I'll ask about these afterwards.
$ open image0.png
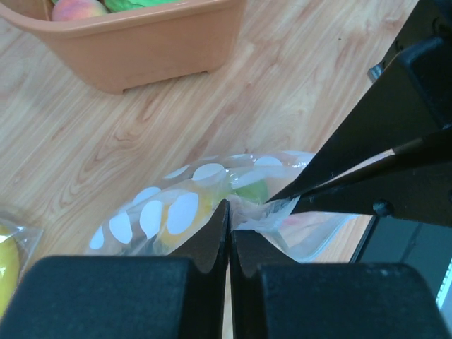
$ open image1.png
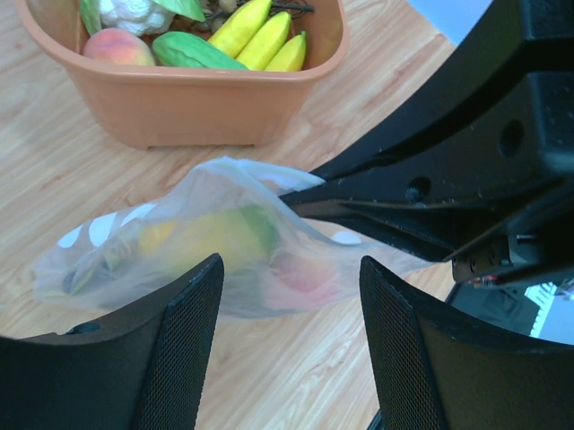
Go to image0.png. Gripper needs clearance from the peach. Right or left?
Right.
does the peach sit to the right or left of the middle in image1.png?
Left.
